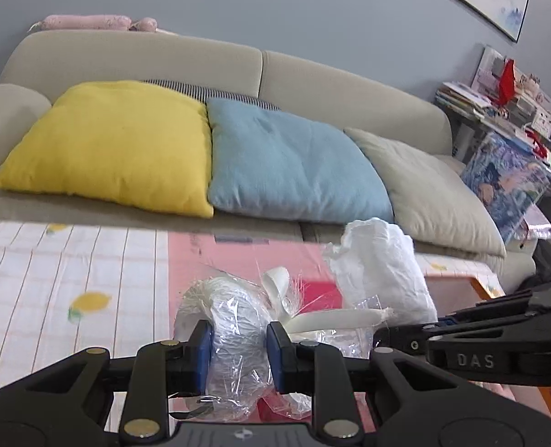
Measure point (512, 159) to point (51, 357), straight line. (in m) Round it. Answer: It's about 1.33m.
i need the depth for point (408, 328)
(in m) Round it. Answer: Looks like 0.19m.
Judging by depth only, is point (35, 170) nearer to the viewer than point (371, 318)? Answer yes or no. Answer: no
